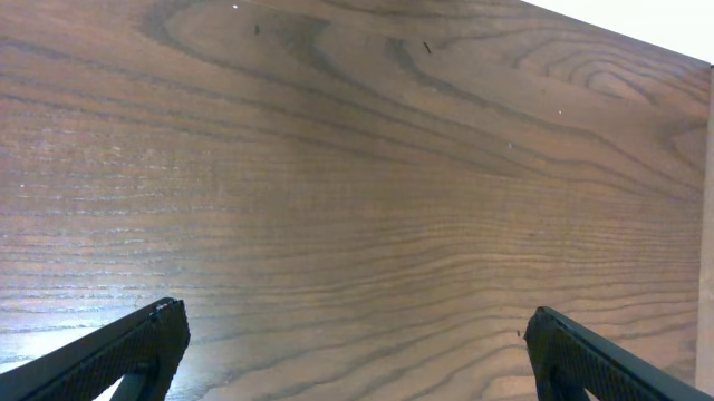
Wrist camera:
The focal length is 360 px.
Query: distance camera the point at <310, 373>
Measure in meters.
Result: 0.262 m
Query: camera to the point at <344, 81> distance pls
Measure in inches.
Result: 10.8 in
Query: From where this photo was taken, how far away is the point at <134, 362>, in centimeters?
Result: 7.6 cm
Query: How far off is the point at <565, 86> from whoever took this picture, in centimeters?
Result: 34.5 cm
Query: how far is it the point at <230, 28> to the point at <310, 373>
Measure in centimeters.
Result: 25.1 cm
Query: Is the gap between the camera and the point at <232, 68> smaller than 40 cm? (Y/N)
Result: Y
